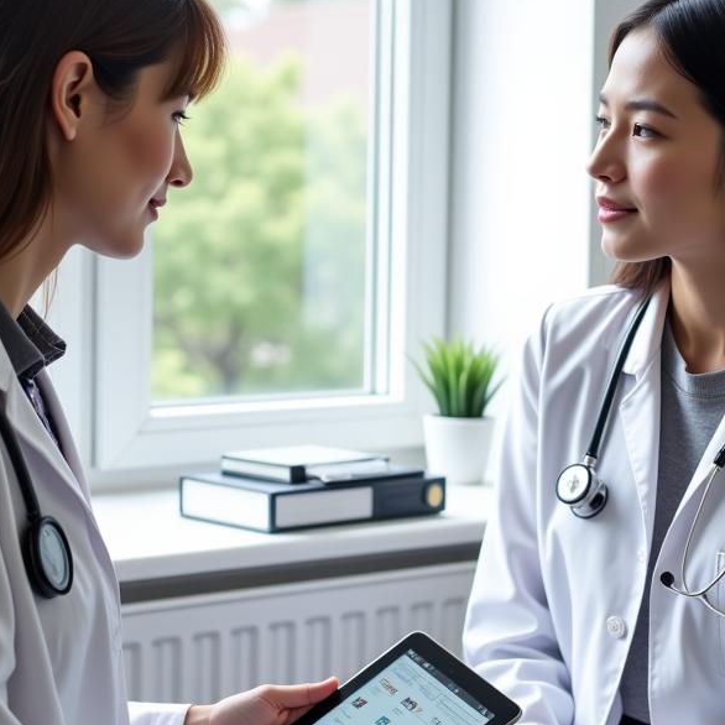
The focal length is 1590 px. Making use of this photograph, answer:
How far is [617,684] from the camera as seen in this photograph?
1668 mm

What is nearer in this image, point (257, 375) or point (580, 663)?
point (580, 663)

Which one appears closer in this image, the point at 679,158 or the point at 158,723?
the point at 158,723

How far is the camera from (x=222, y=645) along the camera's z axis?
209cm

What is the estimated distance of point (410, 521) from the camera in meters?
2.27

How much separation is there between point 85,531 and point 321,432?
4.59 ft

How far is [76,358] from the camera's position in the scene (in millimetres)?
2291

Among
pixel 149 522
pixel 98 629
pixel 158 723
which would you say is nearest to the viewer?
pixel 98 629

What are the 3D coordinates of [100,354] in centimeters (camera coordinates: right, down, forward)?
(-38, -1, 231)

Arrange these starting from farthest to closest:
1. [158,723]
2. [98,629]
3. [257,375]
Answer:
[257,375] > [158,723] > [98,629]

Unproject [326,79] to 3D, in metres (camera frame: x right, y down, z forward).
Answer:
(-0.06, -0.46, 2.64)

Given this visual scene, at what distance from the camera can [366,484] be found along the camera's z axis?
2.24m

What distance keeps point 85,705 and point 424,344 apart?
5.06ft

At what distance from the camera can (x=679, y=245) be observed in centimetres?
173

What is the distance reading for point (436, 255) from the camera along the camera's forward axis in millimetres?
2723

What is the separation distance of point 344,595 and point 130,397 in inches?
17.4

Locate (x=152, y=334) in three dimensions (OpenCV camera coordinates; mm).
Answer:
(-317, -42, 2410)

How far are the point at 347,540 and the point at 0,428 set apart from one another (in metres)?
1.06

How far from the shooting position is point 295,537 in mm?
2109

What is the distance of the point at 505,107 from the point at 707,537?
1.14 meters

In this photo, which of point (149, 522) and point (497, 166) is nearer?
point (149, 522)

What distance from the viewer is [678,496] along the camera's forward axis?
1719mm

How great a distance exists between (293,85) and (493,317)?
496mm
